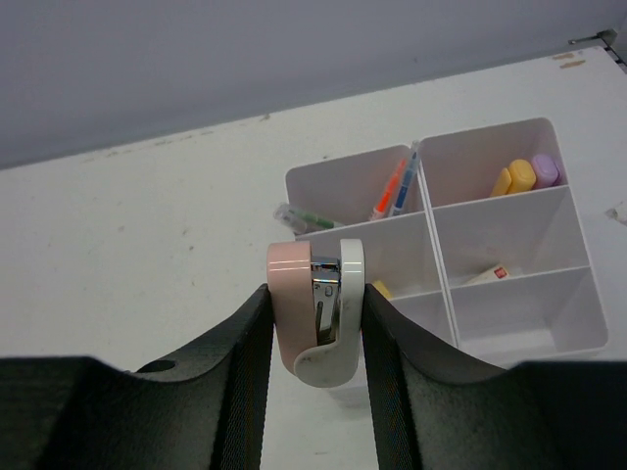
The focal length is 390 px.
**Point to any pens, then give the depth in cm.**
column 386, row 196, 29 centimeters

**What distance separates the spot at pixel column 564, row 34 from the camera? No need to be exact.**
52 centimeters.

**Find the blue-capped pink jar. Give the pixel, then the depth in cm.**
I'd need a view that shows the blue-capped pink jar, and this one doesn't.

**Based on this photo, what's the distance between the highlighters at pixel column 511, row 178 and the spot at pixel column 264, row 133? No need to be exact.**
About 34 centimeters apart.

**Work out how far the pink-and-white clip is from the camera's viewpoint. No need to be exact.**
The pink-and-white clip sits about 14 centimeters away.

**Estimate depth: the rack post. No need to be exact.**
No rack post in view, so I can't say.

